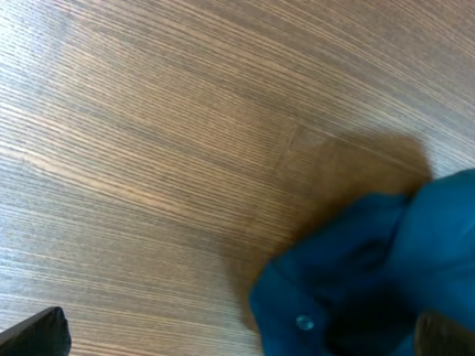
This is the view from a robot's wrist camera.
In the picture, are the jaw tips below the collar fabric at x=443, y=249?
Yes.
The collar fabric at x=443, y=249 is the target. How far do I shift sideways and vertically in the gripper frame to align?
Right: 131mm, down: 60mm.
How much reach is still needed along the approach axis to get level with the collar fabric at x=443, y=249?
About 125mm.
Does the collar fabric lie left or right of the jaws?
Right.
